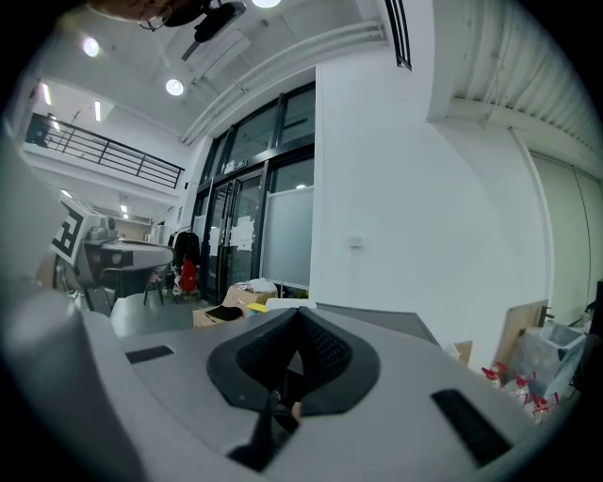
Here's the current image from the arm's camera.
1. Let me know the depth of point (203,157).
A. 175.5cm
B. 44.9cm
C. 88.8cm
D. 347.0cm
D.
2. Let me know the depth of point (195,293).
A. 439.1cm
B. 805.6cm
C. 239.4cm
C.
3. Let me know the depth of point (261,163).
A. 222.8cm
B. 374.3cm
A.
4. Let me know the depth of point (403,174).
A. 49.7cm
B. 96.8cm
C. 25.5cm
B.
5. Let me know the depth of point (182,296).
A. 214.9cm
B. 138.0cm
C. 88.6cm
A.
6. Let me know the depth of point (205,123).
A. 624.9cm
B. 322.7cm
B.
